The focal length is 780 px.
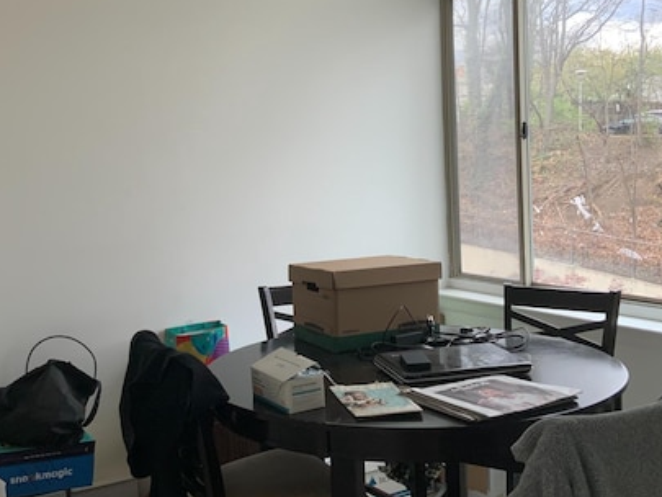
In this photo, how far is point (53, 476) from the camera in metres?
2.89

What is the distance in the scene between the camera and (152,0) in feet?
11.0

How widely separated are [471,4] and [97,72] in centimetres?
202

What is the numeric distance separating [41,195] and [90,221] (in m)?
0.23

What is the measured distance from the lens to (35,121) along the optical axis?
3.14 meters

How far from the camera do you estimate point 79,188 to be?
326 cm

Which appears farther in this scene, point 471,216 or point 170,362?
point 471,216

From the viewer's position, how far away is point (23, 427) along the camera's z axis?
9.32ft

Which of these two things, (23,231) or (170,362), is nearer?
(170,362)

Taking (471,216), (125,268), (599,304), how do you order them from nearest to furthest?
(599,304)
(125,268)
(471,216)

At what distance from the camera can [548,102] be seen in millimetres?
3759

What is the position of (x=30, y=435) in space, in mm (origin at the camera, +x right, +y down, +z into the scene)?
(-1093, 678, 2842)

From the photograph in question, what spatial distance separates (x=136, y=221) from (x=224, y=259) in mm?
454

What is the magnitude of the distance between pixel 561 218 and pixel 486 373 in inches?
69.6

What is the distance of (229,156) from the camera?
142 inches

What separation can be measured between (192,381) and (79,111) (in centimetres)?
168

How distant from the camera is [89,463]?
2.94 m

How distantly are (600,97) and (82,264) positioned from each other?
2402mm

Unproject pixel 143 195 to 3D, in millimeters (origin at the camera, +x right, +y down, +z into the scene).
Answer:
(-831, -235, 3403)

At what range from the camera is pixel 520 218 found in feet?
12.9

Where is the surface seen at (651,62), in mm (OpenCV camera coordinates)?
(1353, -786, 3286)

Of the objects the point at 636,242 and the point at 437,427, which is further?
the point at 636,242

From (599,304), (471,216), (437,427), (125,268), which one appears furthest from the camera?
(471,216)
